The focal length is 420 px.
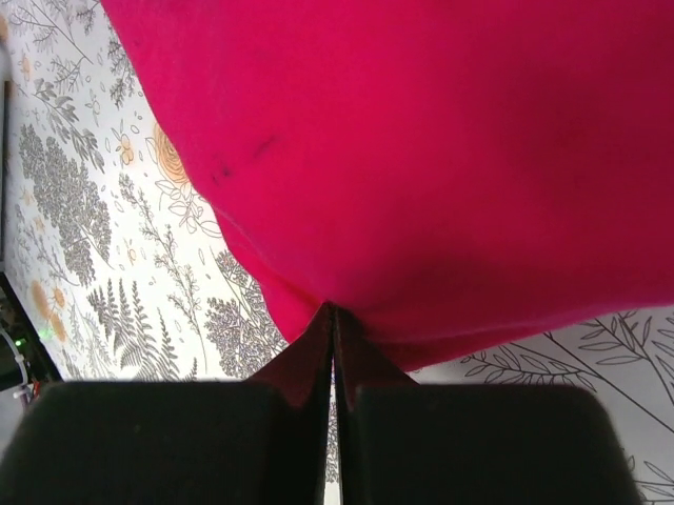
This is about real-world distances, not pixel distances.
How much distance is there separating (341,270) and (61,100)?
0.269m

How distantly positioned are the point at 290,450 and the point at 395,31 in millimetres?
102

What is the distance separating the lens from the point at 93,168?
0.277m

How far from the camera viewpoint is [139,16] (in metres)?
0.155

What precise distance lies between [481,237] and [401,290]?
29 millimetres

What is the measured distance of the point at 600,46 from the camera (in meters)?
0.086

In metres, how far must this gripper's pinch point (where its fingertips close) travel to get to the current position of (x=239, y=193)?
0.055

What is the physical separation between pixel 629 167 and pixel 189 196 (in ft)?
0.631

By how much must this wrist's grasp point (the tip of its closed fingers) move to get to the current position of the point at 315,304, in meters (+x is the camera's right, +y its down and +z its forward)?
(-0.007, -0.002, 0.001)

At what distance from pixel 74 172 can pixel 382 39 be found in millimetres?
276

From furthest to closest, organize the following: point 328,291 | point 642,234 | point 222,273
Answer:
point 222,273 → point 328,291 → point 642,234

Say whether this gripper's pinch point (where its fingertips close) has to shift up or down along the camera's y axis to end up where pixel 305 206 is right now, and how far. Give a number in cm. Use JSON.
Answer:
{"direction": "up", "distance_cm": 3.6}

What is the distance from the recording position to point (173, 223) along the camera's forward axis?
233 millimetres

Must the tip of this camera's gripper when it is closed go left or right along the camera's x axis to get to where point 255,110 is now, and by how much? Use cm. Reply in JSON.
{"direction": "left", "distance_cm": 2.6}

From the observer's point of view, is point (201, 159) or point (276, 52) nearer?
point (276, 52)

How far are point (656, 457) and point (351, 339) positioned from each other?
93 millimetres

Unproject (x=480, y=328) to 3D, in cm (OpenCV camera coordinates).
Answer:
(4.1, 2.1, 11.9)

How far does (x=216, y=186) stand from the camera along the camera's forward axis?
0.517 feet

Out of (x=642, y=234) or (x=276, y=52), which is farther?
(x=276, y=52)

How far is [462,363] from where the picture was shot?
14.4 cm

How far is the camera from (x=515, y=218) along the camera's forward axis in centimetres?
10.2

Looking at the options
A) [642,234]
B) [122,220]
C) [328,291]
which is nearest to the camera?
[642,234]

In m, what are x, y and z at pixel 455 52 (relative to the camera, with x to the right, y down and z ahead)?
(0.029, -0.050, 0.100)

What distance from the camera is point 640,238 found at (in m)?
0.092

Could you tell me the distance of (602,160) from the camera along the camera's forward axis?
0.300 ft

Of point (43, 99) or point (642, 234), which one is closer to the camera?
point (642, 234)

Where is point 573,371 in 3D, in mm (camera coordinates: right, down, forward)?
(71, 34, 123)
